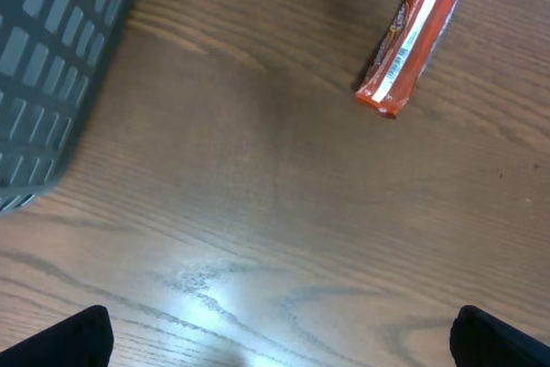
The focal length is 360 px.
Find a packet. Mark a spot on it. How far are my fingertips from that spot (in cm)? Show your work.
Where the fingertips would meet: pixel (276, 325), depth: about 9.5 cm
Packet: pixel (421, 21), depth: about 32.3 cm
Ahead = object depth - fingertip depth = 32.3 - 9.5 = 22.8 cm
Right of the fingertips: about 13.0 cm
Down from the fingertips: about -19.6 cm
Straight-line distance = sqrt(ahead^2 + right^2 + down^2) = sqrt(22.8^2 + 13.0^2 + (-19.6)^2) = 32.8 cm
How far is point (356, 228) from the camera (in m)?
0.356
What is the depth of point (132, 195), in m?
0.343
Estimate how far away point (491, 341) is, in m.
0.078
